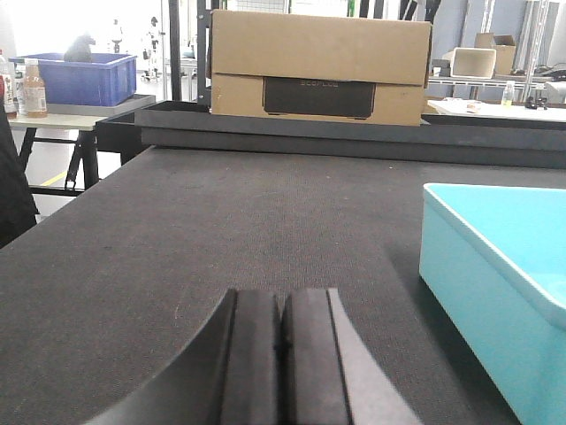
- Which of the brown cardboard box at 318,66 or the spot at pixel 173,373 is the shorter distance from the camera? Answer in a sentence.
- Of the brown cardboard box at 318,66 and the spot at pixel 173,373, the lower depth value goes to the spot at pixel 173,373.
- What's the distance from my viewpoint to the dark royal-blue storage crate at 84,79? A rough figure will do. Answer in a sentence.
- The camera sees the dark royal-blue storage crate at 84,79 at a depth of 59 inches.
- camera to the spot at pixel 550,305 distance pls
A rough figure will do. Answer in a sentence.
- The z-distance from the camera to the spot at pixel 550,305 is 10 inches.
- Is the spot at pixel 340,239 nearer to the camera than the spot at pixel 240,127, or the other way round? Answer in a sentence.
- From the camera's viewpoint, the closer of the spot at pixel 240,127 and the spot at pixel 340,239 is the spot at pixel 340,239.
